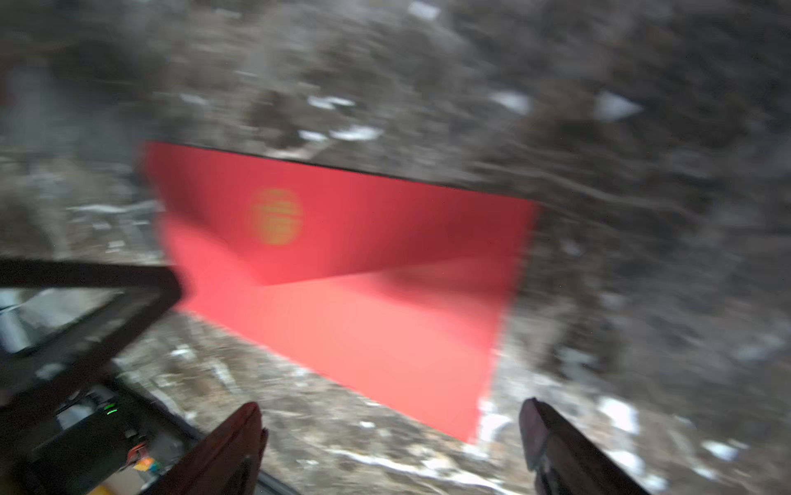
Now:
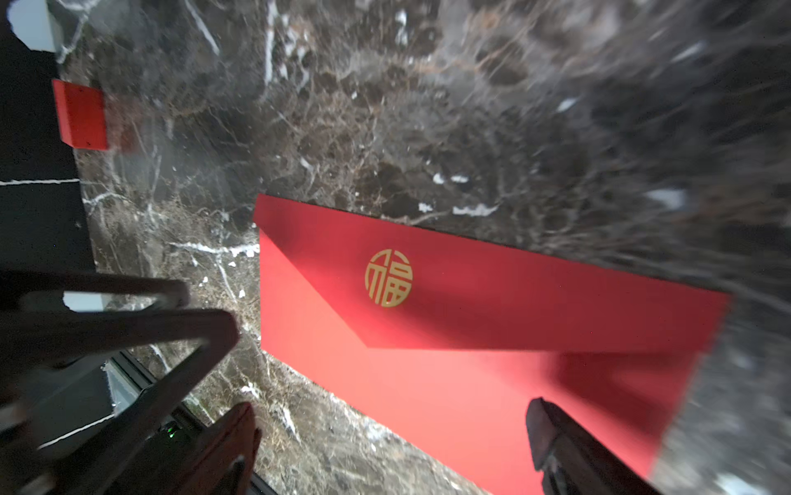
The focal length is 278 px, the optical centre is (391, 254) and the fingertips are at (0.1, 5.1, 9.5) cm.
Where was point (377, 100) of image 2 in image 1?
[255, 18]
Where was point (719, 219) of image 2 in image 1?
[555, 119]
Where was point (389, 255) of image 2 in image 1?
[278, 195]
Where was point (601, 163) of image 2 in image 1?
[462, 73]
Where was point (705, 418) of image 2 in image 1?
[545, 303]
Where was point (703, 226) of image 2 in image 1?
[543, 128]
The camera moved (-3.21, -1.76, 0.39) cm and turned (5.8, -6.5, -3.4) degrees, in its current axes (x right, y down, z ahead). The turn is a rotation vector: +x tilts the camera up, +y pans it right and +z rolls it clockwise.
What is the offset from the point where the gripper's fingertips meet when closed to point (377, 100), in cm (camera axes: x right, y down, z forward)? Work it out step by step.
Match in image 1: (255, 18)
Lens distortion: small
With the camera's turn undone = (255, 18) rotated by (-5.8, 6.5, 3.4) degrees = (312, 65)
Parallax in x = 312 - 377 = -65 px
Pixels from centre = 312 - 391 = -79 px
Depth = (focal length * move right - pixels from centre * move ahead) / parallax = (278 * (-3.21) - (-79) * 0.39) / (-65) = (-892.38 - (-30.81)) / (-65) = -861.57 / (-65) = 13.3 cm
Right of the camera ≈ -0.7 cm
Down from the camera ≈ -6.9 cm
From the fingertips = (right, down, depth) - fingertips = (-0.7, -6.9, 13.3) - (0.1, 5.1, 9.5) = (-0.8, -12.0, 3.8) cm
Between the fingers? no
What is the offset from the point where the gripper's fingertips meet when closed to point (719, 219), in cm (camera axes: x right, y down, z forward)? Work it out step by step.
Match in image 1: (555, 119)
Lens distortion: small
With the camera's turn undone = (555, 119) rotated by (-5.8, 6.5, 3.4) degrees = (600, 154)
Parallax in x = 600 - 719 = -119 px
Pixels from centre = 600 - 391 = 209 px
Depth = (focal length * move right - pixels from centre * move ahead) / parallax = (278 * (-3.21) - 209 * 0.39) / (-119) = (-892.38 - 81.51) / (-119) = -973.89 / (-119) = 8.2 cm
Right of the camera = (x - centre x) * depth / focal length = (719 - 391) * 8.2 / 278 = 9.7 cm
Down from the camera = (y - centre y) * depth / focal length = (219 - 254) * 8.2 / 278 = -1.0 cm
From the fingertips = (right, down, depth) - fingertips = (9.7, -1.0, 8.2) - (0.1, 5.1, 9.5) = (9.6, -6.1, -1.3) cm
Between the fingers? no
